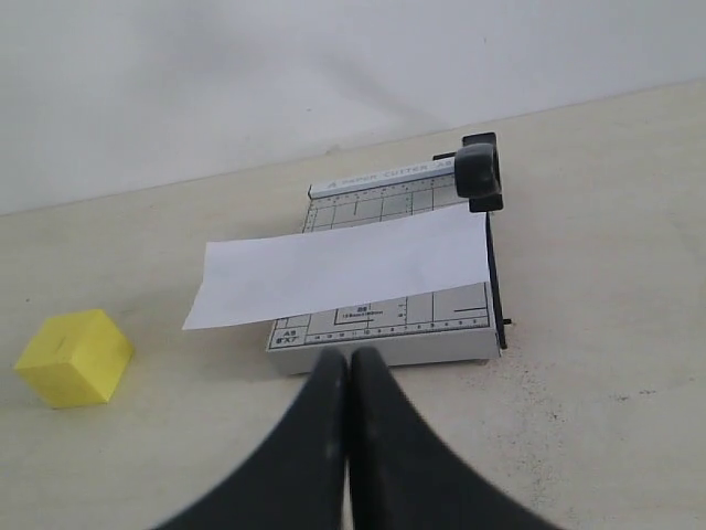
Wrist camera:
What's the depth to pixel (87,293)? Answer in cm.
63.5 centimetres.
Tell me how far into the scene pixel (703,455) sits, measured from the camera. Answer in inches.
12.3 inches.
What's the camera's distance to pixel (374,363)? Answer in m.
0.107 metres.
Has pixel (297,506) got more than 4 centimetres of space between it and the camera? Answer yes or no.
Yes.
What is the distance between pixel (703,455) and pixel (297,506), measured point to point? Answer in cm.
33.6 centimetres.
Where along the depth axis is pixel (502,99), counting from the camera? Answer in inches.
25.1 inches.
